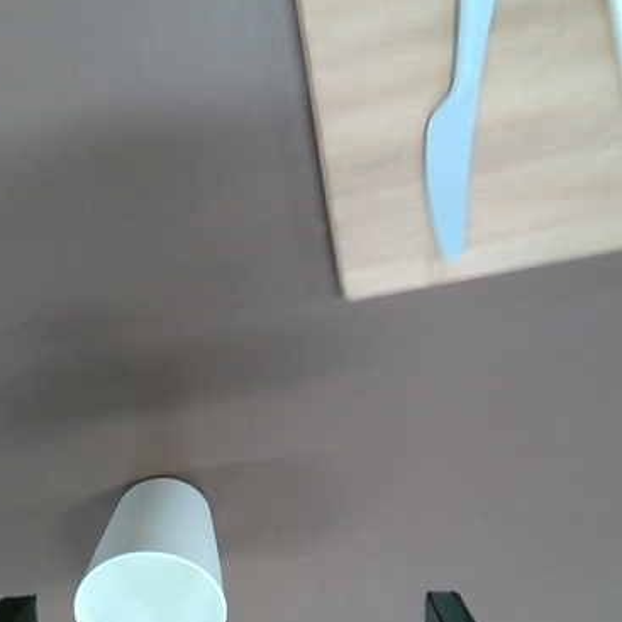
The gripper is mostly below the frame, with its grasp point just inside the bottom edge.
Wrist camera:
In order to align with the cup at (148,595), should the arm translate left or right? left
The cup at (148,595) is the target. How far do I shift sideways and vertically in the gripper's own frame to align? left by 5.4 centimetres, then down by 8.2 centimetres
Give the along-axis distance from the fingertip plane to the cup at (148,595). about 17.3 centimetres
